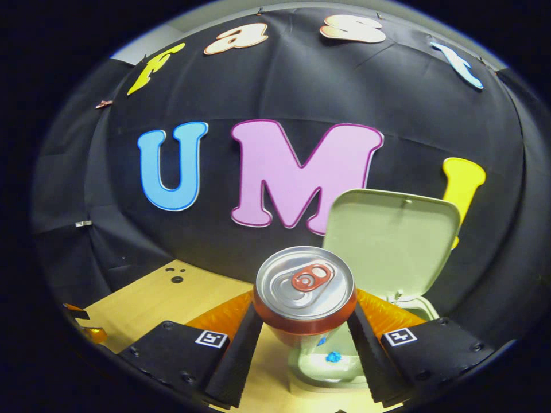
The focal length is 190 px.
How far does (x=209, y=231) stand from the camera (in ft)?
1.84

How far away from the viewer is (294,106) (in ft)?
1.19

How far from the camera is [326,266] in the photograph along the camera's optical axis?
0.319 feet

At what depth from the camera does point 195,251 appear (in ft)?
2.19

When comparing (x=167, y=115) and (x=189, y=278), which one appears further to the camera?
(x=189, y=278)

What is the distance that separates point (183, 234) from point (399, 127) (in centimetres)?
75.2

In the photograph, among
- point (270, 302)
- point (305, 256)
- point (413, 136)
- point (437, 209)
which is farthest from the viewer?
point (413, 136)

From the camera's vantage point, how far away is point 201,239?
0.60m

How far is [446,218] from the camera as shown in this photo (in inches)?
6.20

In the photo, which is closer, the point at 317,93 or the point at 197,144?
the point at 317,93

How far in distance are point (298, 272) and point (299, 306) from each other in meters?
0.02

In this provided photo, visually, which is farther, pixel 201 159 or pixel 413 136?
pixel 201 159

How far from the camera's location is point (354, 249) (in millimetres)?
213

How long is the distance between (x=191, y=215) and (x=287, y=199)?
326mm

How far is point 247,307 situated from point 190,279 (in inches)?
28.32

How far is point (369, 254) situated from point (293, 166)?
0.27m

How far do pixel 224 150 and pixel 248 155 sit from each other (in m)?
0.07

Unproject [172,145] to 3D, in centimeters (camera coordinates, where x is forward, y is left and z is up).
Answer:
(46.8, 31.8, 20.8)

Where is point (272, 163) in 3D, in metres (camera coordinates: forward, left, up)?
(0.414, 0.008, 0.111)

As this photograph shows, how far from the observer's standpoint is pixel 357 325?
0.259 feet

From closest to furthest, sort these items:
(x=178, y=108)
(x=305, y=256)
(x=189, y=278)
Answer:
(x=305, y=256)
(x=178, y=108)
(x=189, y=278)

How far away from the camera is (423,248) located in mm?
178

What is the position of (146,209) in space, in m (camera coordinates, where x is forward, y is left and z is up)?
(0.569, 0.488, -0.005)
